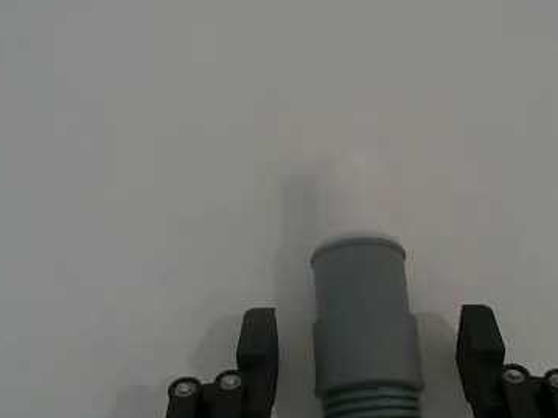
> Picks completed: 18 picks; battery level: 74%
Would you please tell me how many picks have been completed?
18 picks have been completed.
> How far from the white counter at <44, 123> is the point at <533, 359>, in m? A rough figure will do. Leave out the unit.
0.17
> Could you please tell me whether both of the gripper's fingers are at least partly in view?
Yes, both fingers are partly in view.
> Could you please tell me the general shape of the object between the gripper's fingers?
Roughly cylindrical.
> Depth of the white counter at <44, 123> from the viewer, in m? A rough figure will do. Leave out the unit.
0.20
> Distance of the point at <380, 41> from the lens, in m? A rough figure will do. Leave out the unit.
0.22
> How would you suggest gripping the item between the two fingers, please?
Close both fingers evenly around its sides.
